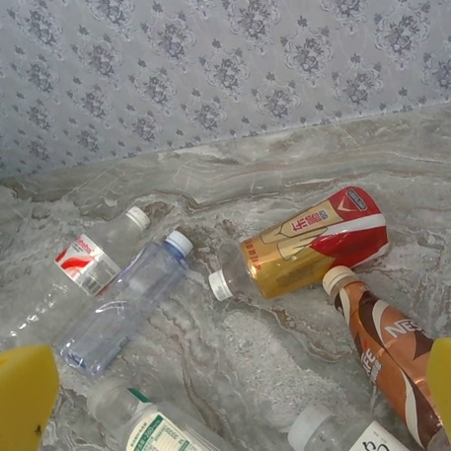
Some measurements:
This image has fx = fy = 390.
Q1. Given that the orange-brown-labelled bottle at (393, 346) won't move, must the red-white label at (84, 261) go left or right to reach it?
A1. right

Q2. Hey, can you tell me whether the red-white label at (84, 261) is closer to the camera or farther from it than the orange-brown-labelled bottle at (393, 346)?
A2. farther

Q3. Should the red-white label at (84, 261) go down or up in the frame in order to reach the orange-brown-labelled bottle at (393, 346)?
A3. down

